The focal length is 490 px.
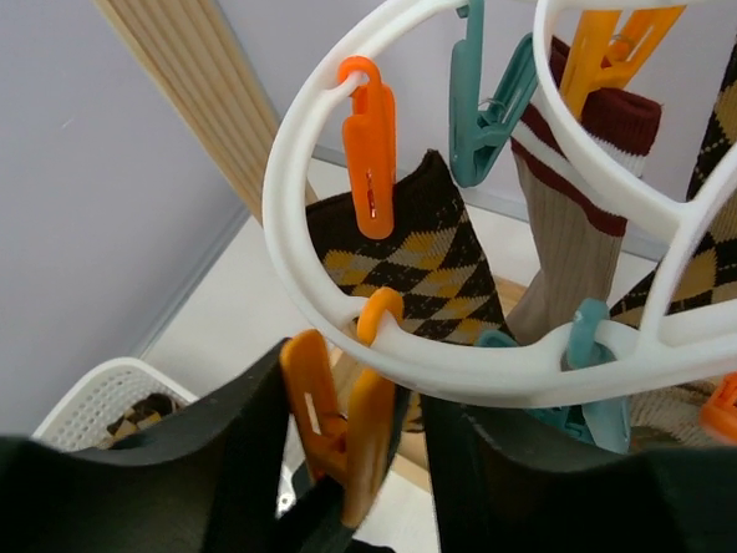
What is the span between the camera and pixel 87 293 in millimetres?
660

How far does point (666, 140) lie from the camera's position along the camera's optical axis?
46.0 centimetres

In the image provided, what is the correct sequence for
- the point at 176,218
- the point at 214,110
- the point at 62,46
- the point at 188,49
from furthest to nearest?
1. the point at 176,218
2. the point at 62,46
3. the point at 214,110
4. the point at 188,49

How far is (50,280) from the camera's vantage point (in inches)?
24.06

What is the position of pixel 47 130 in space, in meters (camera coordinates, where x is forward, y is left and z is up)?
(0.548, 0.364, 0.166)

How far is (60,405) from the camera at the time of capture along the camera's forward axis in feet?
1.88

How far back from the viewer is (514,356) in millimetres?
98

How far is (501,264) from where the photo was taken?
610mm

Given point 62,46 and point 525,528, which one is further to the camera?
point 62,46

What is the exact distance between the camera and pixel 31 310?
1.986 feet

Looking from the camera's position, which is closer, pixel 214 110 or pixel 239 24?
pixel 214 110

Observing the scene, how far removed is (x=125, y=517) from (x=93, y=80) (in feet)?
2.14

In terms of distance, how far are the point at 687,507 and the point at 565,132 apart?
77 millimetres

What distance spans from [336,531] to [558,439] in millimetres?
74

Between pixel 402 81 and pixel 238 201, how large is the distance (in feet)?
1.22

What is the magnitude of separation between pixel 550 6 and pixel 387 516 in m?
0.50

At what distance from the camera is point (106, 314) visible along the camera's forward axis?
0.69 metres

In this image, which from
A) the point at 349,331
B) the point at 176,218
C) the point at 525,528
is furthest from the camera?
the point at 176,218

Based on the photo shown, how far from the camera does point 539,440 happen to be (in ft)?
0.25

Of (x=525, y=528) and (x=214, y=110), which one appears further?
(x=214, y=110)

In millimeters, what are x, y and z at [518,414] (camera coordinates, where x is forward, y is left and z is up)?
(90, -28, -25)

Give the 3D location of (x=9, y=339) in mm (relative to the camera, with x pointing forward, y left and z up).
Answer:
(595, 444, -78)

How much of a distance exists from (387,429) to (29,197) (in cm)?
60.6
